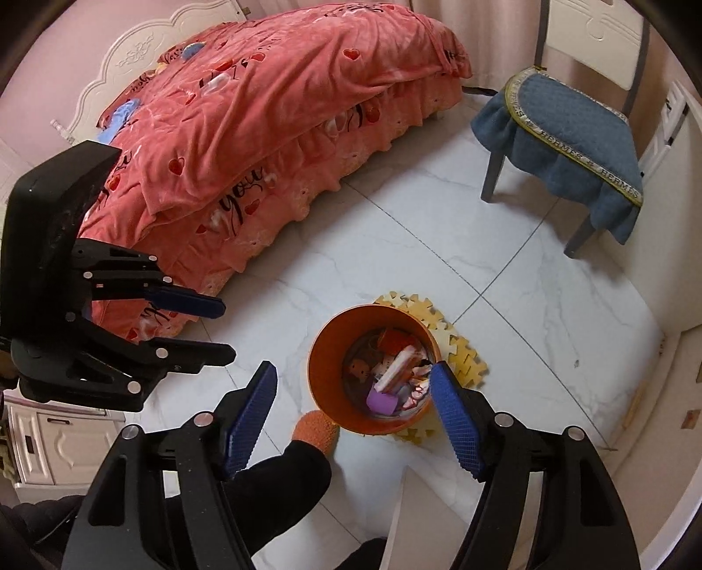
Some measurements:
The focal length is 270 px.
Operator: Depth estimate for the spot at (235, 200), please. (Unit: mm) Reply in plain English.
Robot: The estimated depth of the spot at (235, 200) from the camera is 663mm.
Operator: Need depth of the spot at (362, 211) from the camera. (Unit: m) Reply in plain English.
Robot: The spot at (362, 211) lies at roughly 0.91m from the camera.
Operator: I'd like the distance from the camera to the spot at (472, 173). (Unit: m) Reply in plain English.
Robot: The range from the camera to the spot at (472, 173) is 0.86m.
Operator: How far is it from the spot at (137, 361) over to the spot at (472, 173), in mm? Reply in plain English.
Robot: The straight-line distance between the spot at (137, 361) and the spot at (472, 173) is 1070mm.
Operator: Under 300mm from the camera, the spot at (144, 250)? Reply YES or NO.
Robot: NO.
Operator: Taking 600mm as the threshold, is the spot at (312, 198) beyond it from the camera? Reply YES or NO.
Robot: YES.
